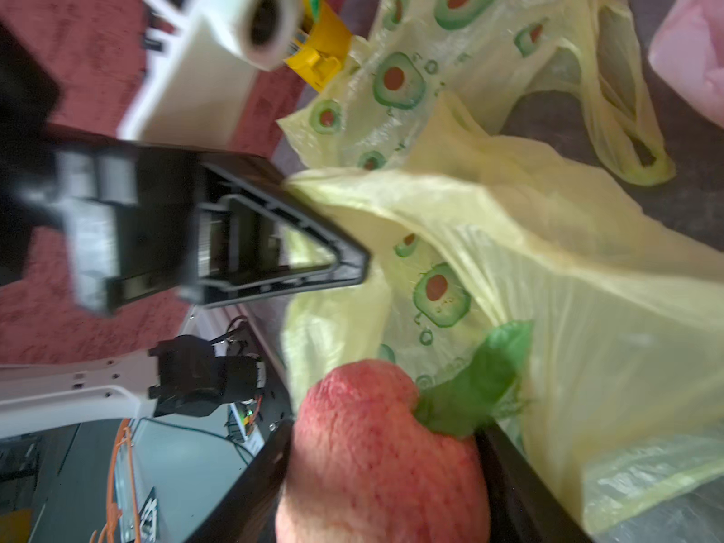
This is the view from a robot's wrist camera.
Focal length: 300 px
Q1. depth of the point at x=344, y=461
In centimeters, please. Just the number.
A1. 6.8

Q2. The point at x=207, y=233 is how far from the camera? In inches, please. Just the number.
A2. 5.3

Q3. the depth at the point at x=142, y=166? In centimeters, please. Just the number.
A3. 11.0

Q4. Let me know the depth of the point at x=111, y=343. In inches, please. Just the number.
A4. 26.2

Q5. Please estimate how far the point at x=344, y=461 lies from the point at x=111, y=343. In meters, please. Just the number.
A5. 0.794

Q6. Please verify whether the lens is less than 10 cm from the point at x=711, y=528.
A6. No

